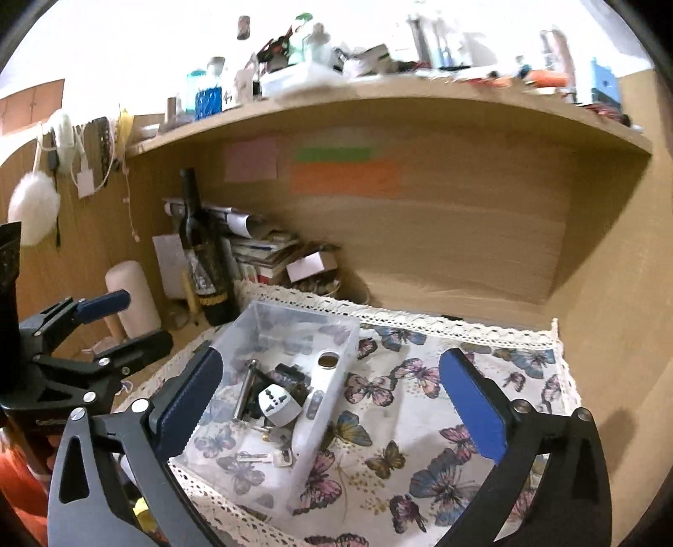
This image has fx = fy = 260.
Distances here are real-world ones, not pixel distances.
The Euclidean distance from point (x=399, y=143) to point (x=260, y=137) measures 0.275 metres.
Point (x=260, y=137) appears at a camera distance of 0.456 metres.
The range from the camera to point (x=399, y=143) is 0.374 metres.
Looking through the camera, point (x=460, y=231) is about 0.399 metres away.
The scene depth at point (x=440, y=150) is 0.353 metres.
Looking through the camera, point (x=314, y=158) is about 0.442 metres away.
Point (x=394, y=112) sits 0.249 metres from the camera.
